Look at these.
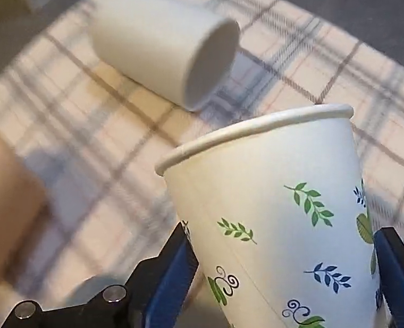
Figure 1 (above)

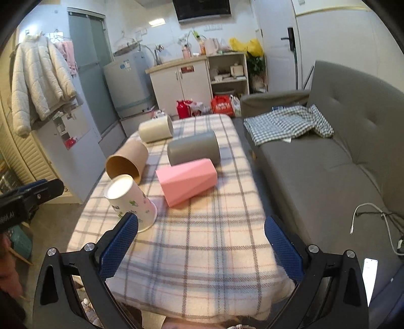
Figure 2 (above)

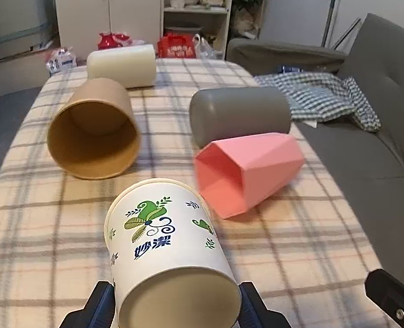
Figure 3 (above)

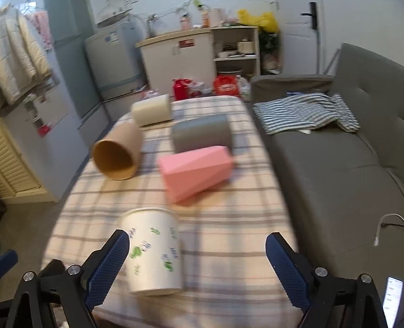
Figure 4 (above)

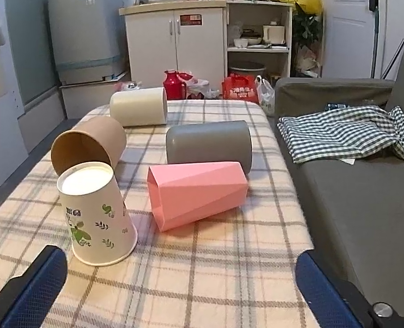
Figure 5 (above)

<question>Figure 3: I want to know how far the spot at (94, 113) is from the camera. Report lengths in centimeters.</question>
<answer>~29.2 cm</answer>
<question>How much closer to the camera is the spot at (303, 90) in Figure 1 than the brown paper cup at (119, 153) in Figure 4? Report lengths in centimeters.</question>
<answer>11.9 cm</answer>
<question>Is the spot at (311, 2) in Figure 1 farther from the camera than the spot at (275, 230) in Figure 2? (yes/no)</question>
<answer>Yes</answer>
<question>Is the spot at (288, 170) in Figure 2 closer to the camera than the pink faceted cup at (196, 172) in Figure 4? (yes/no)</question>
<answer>No</answer>
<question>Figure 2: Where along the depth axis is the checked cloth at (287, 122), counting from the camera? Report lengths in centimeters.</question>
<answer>~75.5 cm</answer>
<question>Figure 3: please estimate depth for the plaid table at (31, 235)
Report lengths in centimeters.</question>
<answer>~19.5 cm</answer>
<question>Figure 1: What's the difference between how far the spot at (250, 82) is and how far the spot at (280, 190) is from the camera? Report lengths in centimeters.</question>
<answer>~17.0 cm</answer>
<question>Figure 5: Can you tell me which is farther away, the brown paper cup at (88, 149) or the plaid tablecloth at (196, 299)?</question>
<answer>The brown paper cup</answer>
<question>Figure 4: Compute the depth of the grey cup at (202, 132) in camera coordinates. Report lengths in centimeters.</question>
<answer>~29.1 cm</answer>
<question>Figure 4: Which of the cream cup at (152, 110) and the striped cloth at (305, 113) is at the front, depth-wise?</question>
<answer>The cream cup</answer>
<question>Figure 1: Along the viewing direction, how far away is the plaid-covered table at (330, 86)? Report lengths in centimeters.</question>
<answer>~24.5 cm</answer>
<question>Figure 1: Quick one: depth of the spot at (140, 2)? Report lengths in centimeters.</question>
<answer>~20.5 cm</answer>
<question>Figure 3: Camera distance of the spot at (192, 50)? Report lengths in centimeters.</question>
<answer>~173.9 cm</answer>
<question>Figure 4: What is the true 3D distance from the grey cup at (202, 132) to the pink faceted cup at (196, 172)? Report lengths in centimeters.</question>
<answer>~8.2 cm</answer>
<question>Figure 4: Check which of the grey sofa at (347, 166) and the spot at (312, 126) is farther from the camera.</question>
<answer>The spot at (312, 126)</answer>
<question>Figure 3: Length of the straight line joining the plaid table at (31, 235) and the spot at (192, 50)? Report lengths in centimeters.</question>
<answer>~176.3 cm</answer>
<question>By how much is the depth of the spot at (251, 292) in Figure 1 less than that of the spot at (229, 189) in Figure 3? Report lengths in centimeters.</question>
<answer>17.4 cm</answer>
